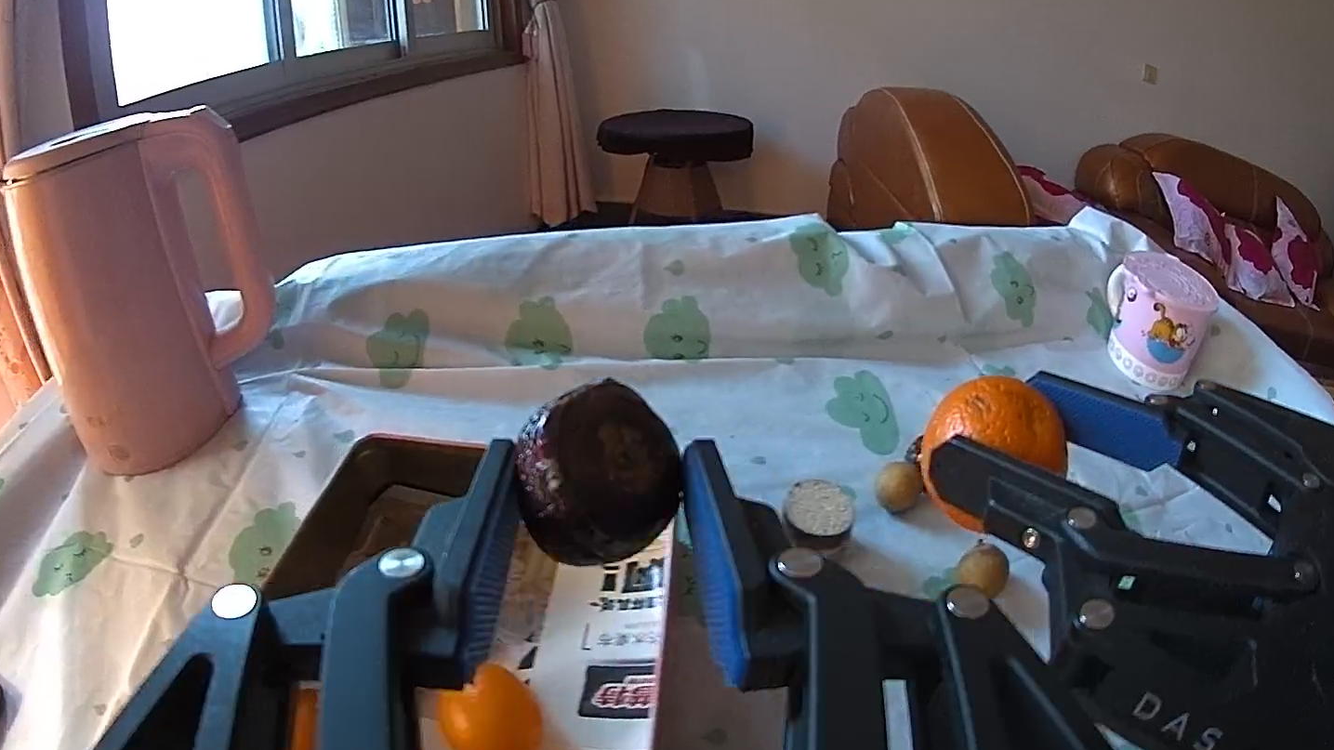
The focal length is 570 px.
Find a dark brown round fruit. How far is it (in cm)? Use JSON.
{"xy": [600, 481], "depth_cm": 10.5}
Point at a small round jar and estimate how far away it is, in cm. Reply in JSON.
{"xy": [819, 514], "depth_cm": 21.9}
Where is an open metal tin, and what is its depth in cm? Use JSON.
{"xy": [377, 467], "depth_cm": 25.5}
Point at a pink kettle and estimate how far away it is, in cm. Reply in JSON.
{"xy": [126, 291], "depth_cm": 25.1}
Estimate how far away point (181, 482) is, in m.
0.27
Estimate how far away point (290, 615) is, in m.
0.07
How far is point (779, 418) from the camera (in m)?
0.32
